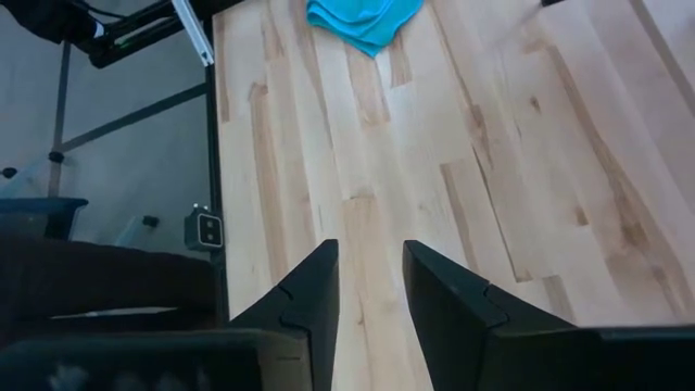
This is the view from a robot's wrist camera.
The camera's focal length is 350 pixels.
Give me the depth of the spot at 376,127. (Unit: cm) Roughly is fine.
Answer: 49
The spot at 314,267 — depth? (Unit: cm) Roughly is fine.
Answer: 8
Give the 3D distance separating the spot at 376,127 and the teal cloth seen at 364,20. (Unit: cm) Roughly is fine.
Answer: 17
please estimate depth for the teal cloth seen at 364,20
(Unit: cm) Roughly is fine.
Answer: 52
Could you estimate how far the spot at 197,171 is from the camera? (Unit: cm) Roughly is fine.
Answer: 165
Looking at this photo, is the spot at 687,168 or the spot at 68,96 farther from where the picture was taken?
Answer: spot at 68,96
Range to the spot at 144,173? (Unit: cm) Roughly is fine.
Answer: 176
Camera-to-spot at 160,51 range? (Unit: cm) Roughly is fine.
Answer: 199
